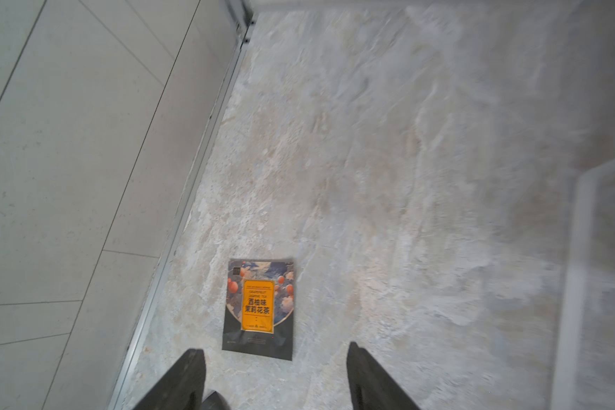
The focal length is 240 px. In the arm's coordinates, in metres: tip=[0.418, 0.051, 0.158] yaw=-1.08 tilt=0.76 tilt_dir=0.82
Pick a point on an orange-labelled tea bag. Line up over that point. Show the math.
Orange-labelled tea bag: at (258, 307)
Going straight down, the gripper lands at: (322, 313)
Gap right in the picture ≈ -0.066 m
Gap up in the picture ≈ 0.004 m
Picture right, in the arm's axes = (cos(yaw), sin(yaw)) = (cos(-1.08), sin(-1.08)) = (0.471, -0.882)
Picture up, in the arm's axes = (-sin(yaw), cos(yaw)) = (0.882, 0.471)
Move = gap right * picture right + gap up * picture up = -0.066 * (0.471, -0.882) + 0.004 * (0.882, 0.471) = (-0.028, 0.060) m
New position = tip + move = (0.418, 0.051) + (-0.028, 0.060) = (0.390, 0.111) m
Length of the move = sqrt((-0.028)^2 + 0.060^2) = 0.066 m
Lined up already (within 0.02 m)? 0.066 >= 0.02, so no
